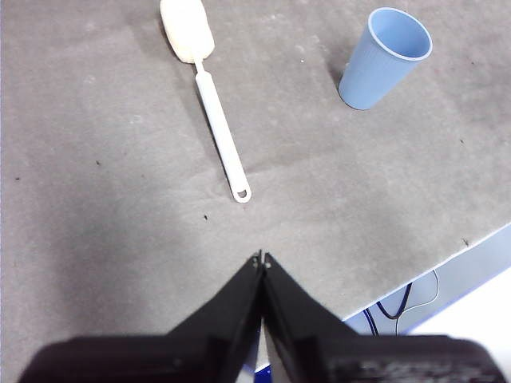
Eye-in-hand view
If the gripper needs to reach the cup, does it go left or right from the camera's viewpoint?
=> right
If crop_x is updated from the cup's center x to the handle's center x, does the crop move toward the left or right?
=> left
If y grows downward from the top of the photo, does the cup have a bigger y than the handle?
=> no
